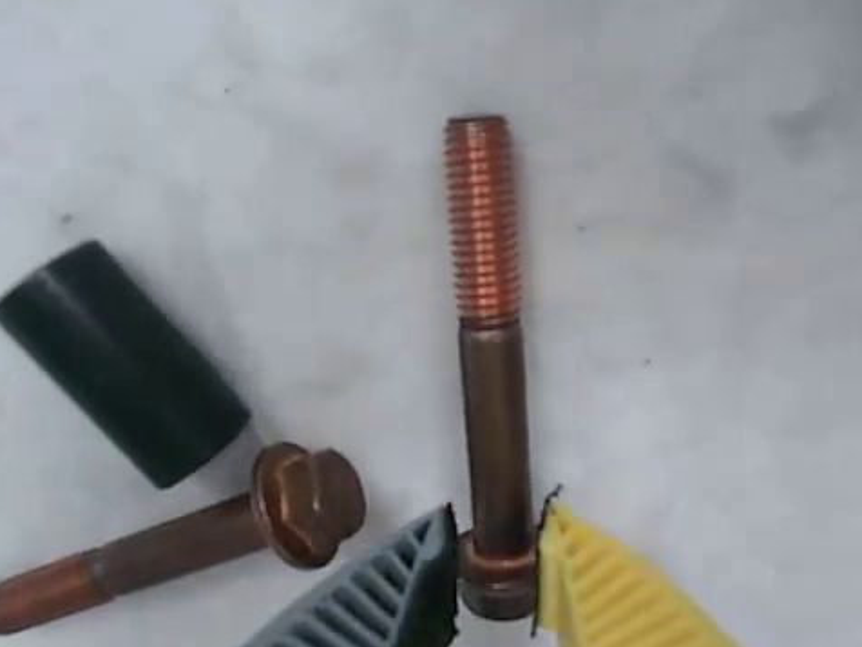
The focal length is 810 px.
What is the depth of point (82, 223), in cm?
13.0
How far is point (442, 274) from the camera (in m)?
0.130
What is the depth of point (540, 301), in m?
0.131
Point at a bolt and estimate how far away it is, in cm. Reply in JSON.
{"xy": [488, 328], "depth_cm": 12.3}
